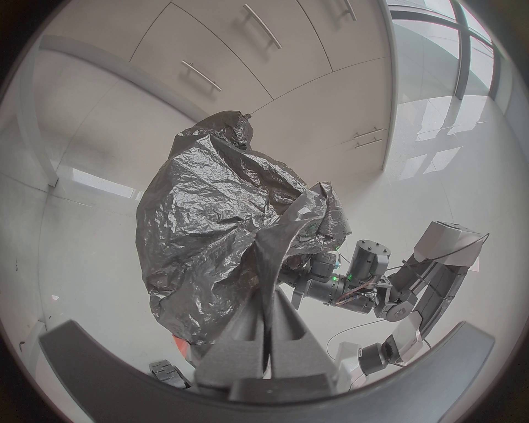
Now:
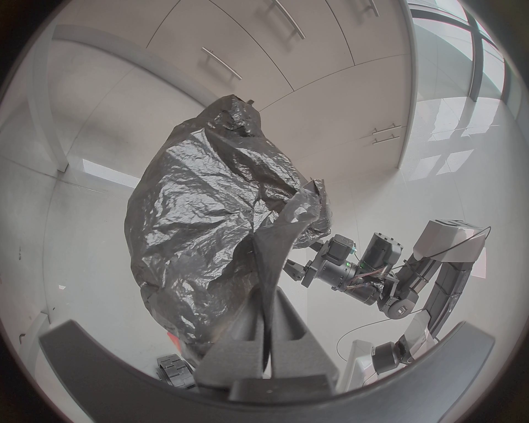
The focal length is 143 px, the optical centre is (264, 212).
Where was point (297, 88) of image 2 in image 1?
[277, 97]
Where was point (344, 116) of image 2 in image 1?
[325, 122]
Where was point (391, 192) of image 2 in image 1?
[376, 194]
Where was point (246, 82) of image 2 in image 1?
[227, 93]
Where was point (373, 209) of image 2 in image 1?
[359, 211]
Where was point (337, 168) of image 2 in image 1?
[322, 173]
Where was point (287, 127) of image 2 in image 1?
[269, 135]
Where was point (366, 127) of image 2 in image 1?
[347, 132]
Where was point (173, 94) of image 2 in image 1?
[157, 106]
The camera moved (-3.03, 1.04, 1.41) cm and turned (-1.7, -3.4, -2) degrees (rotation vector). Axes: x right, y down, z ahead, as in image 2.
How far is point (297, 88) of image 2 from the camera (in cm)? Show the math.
Same point in image 1: (277, 97)
Lens distortion: too large to triangulate
Estimated depth ≈ 38.6 cm
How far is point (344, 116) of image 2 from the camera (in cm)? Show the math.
Same point in image 1: (325, 122)
Lens distortion: too large to triangulate
Estimated depth ≈ 47.8 cm
